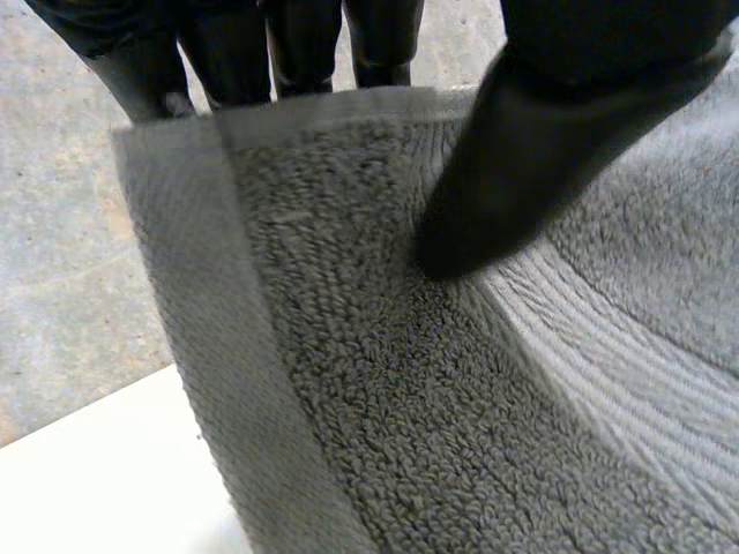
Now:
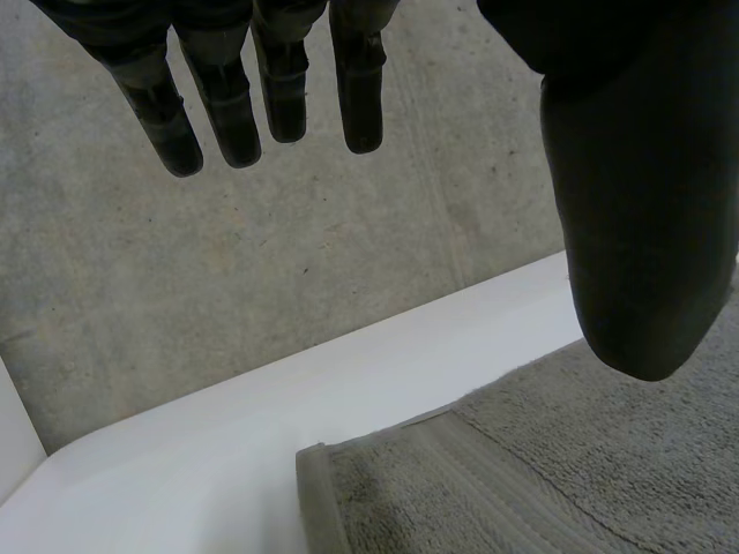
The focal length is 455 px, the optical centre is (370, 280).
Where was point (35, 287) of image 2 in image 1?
out of view
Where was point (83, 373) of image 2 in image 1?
out of view
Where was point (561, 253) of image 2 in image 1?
hidden
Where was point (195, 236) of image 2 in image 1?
[89, 192]
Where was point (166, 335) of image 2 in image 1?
[62, 325]
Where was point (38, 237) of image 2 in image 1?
out of view
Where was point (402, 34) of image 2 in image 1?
out of view
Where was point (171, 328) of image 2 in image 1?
[68, 315]
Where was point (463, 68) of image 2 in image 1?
out of view
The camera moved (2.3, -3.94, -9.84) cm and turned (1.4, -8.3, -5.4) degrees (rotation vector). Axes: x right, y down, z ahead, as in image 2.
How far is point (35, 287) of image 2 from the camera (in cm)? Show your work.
Match in image 1: out of view, so can't triangulate
Depth: about 51.8 cm
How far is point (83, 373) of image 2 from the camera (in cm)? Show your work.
Match in image 1: out of view, so can't triangulate
Depth: about 53.8 cm
